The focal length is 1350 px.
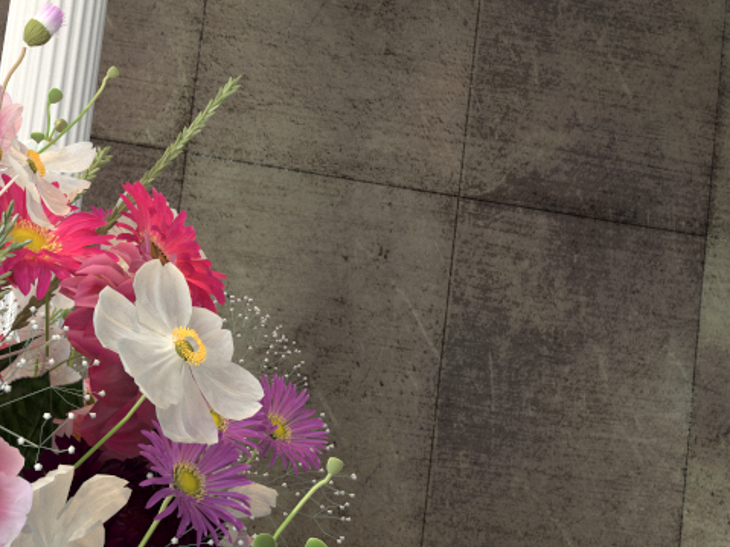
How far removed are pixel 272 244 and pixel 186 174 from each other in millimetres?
288

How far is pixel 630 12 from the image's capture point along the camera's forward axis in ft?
12.7

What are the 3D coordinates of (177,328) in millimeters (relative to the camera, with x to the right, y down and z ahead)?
(-66, 19, 473)

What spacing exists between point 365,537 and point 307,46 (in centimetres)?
131

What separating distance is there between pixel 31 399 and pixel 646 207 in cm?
340

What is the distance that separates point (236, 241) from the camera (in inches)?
139

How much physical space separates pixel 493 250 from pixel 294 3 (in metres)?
0.85

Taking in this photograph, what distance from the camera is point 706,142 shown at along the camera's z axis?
153 inches

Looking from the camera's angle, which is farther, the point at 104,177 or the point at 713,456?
the point at 713,456

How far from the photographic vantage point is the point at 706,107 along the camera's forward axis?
154 inches

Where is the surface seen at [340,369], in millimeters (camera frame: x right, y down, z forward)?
(-65, 253, 3556)

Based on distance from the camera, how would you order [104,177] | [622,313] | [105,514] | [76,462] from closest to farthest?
[105,514]
[76,462]
[104,177]
[622,313]

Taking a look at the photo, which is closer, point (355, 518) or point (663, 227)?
point (355, 518)

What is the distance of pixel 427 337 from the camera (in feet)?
11.9

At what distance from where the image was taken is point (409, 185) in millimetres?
3658

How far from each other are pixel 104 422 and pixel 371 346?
3063 mm

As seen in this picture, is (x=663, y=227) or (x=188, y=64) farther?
(x=663, y=227)

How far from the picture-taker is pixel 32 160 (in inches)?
21.5

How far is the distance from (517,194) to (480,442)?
687 millimetres

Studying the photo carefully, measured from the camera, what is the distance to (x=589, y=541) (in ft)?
12.1

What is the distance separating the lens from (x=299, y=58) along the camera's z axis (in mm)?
3617

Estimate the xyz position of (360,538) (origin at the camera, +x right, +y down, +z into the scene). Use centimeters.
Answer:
(-1, 69, 352)

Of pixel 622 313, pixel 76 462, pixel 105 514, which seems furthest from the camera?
pixel 622 313
